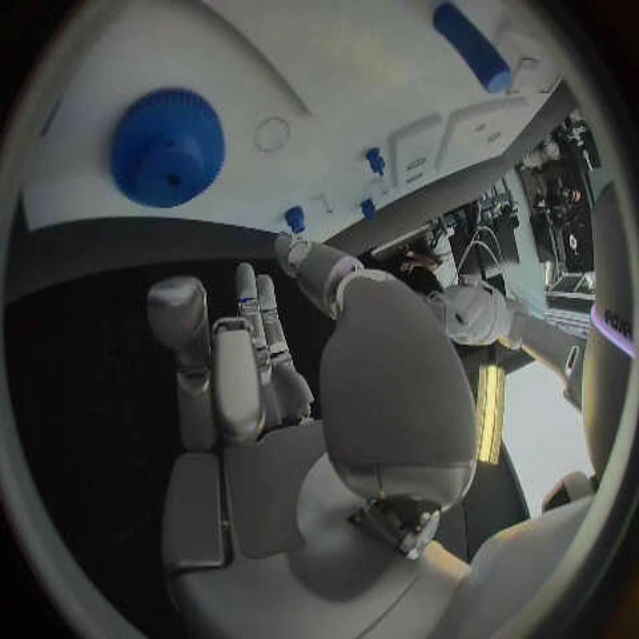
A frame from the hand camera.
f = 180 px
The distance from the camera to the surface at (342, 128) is 4.0 inches.
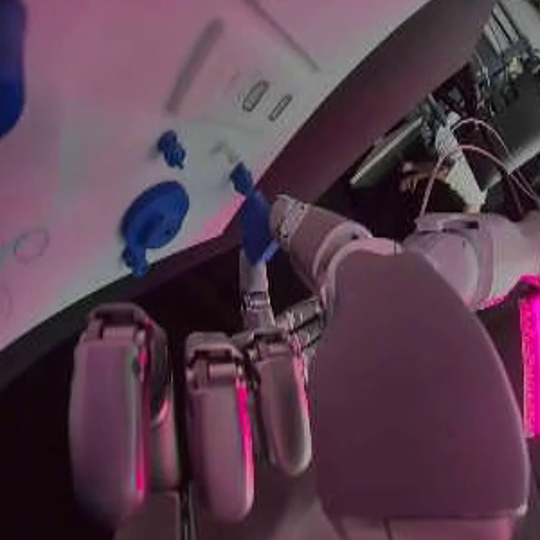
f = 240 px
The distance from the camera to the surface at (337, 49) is 6.6 inches.
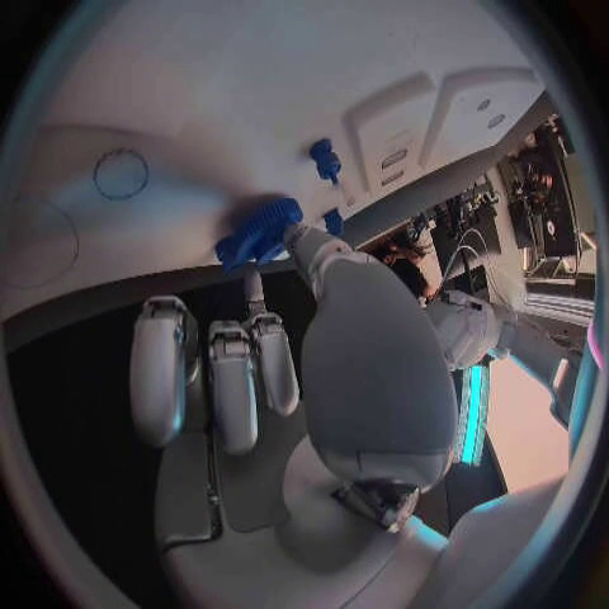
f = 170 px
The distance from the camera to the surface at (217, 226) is 4.4 inches.
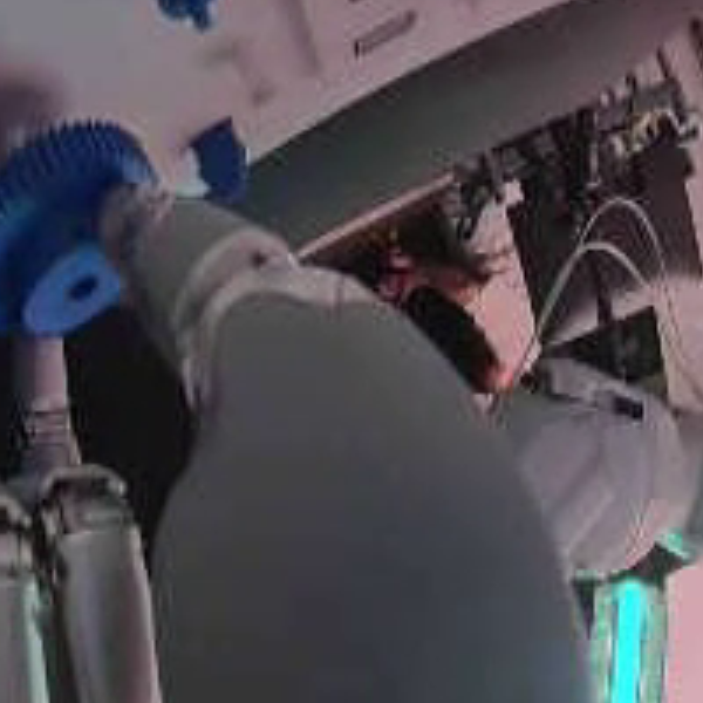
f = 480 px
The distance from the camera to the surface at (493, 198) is 53.0 inches.
